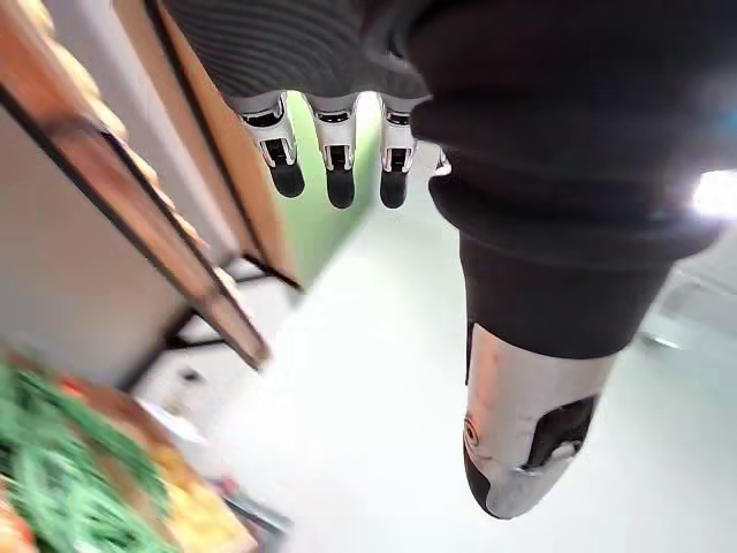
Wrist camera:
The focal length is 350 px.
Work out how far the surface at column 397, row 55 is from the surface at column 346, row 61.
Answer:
~0.019 metres
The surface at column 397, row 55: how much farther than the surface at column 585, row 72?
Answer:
~0.020 metres
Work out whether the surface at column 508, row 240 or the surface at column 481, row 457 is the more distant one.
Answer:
The surface at column 481, row 457
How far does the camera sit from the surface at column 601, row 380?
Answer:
~0.077 metres
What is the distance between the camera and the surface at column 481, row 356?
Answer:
~0.085 metres
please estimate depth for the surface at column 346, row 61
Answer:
~0.080 metres
